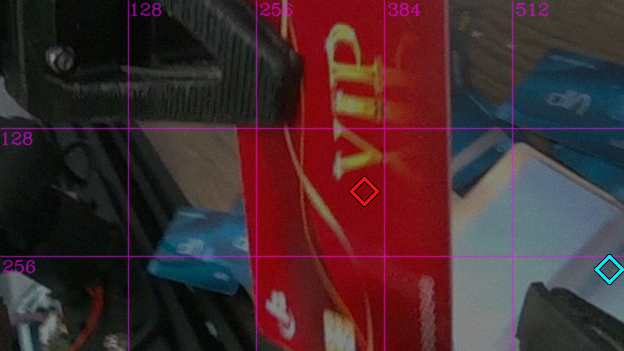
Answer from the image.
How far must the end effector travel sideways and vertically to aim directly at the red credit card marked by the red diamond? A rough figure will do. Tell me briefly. That's 2 cm to the right and 0 cm up.
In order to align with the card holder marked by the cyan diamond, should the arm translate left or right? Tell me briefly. Should be right.
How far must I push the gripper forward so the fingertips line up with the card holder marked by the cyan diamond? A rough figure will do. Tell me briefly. It's 14 cm.
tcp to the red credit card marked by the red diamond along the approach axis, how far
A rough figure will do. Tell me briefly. Close to 3 cm.
